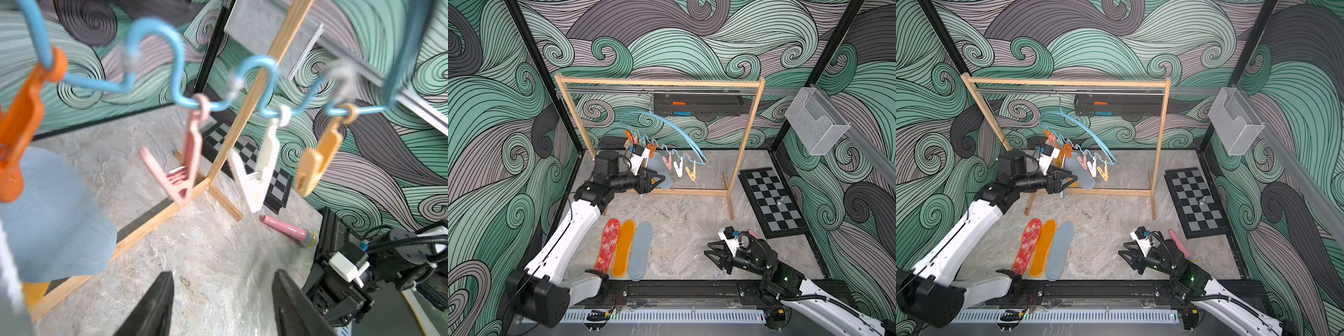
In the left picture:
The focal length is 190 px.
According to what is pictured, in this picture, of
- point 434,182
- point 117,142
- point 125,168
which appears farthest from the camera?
point 434,182

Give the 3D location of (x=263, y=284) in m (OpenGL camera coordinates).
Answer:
(0.096, -0.264, -0.451)

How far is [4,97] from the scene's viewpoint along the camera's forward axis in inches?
14.67

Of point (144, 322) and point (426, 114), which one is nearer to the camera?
point (144, 322)

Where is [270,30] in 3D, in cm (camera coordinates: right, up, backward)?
(14.4, 40.0, -59.1)

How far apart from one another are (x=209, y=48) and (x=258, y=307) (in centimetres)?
83.5

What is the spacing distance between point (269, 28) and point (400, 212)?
2.414 ft

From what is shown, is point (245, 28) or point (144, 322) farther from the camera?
point (245, 28)

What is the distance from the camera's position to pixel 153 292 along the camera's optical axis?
7.5 cm

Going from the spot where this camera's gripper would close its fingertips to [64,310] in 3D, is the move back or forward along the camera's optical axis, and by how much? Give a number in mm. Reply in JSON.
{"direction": "forward", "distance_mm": 188}

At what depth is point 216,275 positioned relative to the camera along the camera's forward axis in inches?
16.33

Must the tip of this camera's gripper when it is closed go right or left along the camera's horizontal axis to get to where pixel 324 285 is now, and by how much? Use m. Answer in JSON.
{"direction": "right", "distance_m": 0.200}

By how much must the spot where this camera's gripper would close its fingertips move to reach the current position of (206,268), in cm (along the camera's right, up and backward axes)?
(-3.8, -15.8, -32.2)

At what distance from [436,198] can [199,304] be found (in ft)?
2.551

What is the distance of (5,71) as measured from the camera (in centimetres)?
35.3

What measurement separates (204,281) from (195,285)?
19mm

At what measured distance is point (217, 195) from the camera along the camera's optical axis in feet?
1.796

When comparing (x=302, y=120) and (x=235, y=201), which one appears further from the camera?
(x=302, y=120)

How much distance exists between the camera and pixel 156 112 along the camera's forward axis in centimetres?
67.9

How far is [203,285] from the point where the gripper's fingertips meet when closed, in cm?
35.1

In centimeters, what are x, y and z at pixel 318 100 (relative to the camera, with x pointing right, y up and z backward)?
(32.9, 22.0, -66.5)

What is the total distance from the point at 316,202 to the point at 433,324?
0.494 m

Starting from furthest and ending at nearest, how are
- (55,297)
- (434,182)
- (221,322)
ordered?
(434,182) > (221,322) > (55,297)

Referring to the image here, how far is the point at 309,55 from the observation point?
2.062 feet

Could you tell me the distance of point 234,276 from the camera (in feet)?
1.421

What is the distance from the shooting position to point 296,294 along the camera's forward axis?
2.89 inches

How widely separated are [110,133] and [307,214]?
27.76 inches
